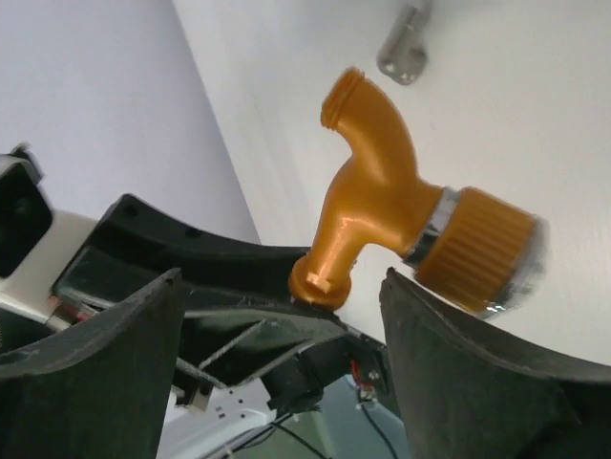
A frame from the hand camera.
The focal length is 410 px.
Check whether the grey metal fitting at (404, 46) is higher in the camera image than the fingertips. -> Yes.
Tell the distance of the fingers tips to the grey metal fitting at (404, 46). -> Close to 0.208 m.
